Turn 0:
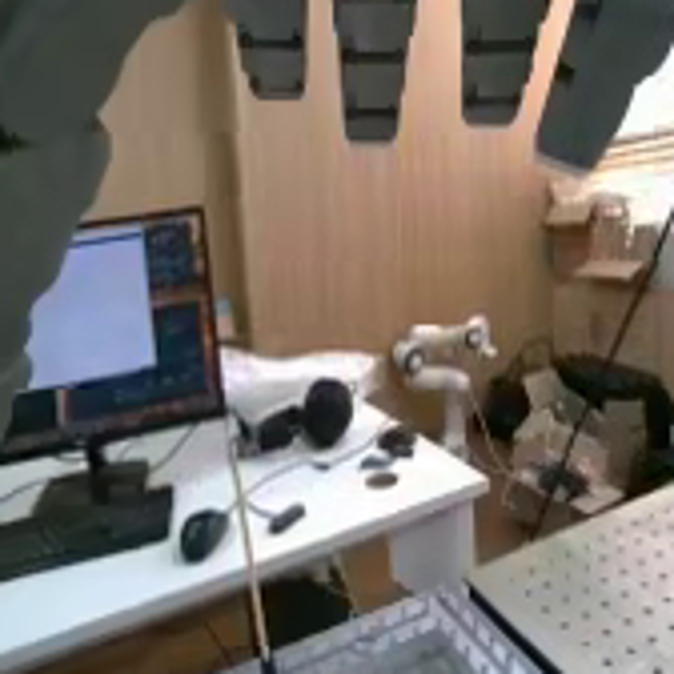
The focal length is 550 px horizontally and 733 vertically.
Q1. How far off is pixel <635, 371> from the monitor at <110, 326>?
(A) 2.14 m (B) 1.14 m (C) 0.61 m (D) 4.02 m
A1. A

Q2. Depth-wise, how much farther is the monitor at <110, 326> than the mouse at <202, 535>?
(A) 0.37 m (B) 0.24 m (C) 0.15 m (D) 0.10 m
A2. B

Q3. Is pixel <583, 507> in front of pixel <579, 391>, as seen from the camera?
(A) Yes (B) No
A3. A

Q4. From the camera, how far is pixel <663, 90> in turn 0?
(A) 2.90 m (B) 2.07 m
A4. A

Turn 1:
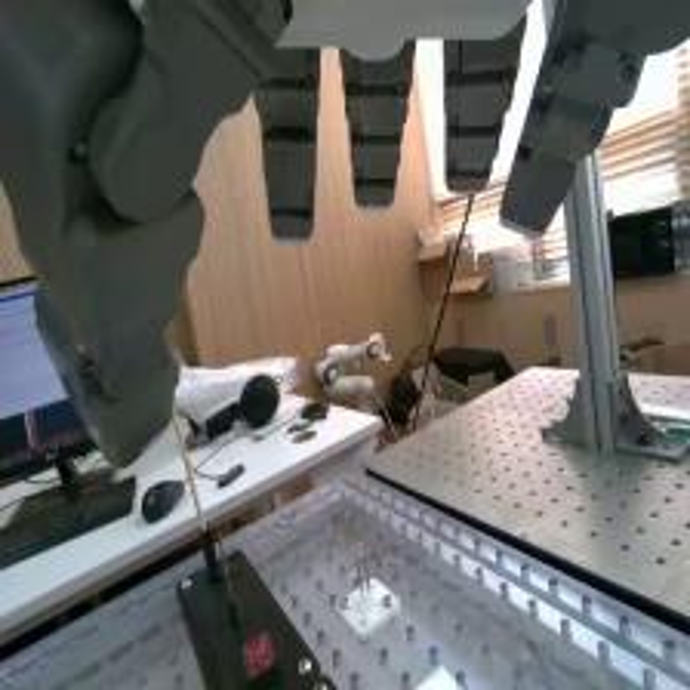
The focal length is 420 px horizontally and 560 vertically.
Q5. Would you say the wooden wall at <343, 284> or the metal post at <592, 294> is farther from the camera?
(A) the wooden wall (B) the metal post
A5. A

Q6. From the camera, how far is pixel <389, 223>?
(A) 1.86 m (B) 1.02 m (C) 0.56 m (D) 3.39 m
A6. D

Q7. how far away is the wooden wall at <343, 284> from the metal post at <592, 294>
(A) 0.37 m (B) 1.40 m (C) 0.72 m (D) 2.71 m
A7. D

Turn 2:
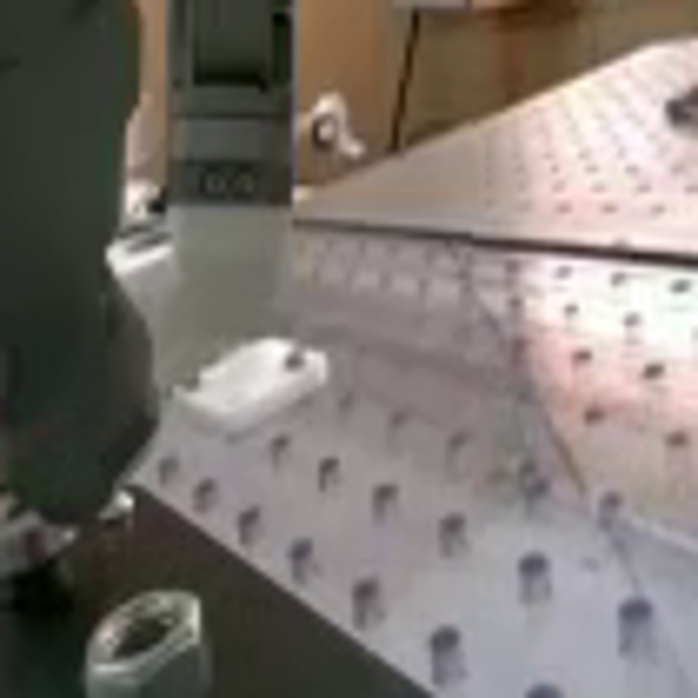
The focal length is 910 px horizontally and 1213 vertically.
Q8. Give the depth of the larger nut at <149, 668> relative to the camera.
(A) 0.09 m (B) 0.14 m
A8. B

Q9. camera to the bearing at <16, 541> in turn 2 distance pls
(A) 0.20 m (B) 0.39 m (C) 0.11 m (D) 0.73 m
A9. A

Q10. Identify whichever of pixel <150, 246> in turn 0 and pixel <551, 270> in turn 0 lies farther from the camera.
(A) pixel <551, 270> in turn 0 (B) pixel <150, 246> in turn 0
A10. A

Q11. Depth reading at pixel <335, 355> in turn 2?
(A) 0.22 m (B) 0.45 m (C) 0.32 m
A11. C

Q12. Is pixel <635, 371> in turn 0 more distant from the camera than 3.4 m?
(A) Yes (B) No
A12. B

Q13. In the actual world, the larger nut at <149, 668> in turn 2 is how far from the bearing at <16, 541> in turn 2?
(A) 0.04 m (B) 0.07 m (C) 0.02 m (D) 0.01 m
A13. B

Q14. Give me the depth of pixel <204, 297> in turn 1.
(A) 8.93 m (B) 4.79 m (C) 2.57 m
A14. C

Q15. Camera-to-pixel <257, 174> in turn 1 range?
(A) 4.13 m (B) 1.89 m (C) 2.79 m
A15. C

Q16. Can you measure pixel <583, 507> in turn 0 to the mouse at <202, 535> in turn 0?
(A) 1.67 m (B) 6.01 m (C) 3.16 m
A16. A

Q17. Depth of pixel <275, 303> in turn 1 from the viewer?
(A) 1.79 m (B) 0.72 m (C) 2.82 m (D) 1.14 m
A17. C

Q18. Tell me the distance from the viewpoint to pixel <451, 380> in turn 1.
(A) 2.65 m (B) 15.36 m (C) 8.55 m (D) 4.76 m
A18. A

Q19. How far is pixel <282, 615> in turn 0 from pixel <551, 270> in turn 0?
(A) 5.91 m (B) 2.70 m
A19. B

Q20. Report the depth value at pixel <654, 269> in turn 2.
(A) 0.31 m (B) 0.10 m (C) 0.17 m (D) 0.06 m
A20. A

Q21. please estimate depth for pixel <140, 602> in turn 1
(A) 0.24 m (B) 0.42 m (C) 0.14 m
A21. B

